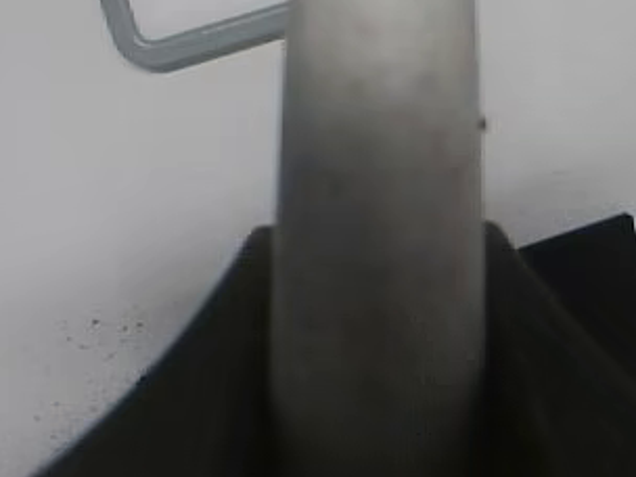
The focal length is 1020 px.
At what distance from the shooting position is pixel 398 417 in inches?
3.43

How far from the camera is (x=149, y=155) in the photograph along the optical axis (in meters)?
0.31

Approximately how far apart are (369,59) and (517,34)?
227 millimetres

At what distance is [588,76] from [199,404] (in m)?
0.24

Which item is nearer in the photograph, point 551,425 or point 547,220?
point 551,425

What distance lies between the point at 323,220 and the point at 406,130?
10mm

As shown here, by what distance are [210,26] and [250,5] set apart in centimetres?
1.3

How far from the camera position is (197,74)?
0.31 meters

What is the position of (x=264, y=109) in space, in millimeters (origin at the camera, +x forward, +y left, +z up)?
(309, 16, 39)

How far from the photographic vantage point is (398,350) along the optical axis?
8.7 centimetres

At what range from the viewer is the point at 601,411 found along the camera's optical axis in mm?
81

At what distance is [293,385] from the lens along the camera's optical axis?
3.53 inches

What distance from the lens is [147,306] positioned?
324mm

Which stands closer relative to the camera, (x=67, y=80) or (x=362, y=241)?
(x=362, y=241)

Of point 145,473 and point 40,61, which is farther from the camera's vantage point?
point 40,61

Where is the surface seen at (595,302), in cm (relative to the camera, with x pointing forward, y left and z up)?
(30.3, -8.2, -1.9)

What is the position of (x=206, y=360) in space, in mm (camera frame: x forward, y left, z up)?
(91, 9, -10)

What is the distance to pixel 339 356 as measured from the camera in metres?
0.09

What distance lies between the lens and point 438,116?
3.34 inches

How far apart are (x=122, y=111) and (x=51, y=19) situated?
0.03m

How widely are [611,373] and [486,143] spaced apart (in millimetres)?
225
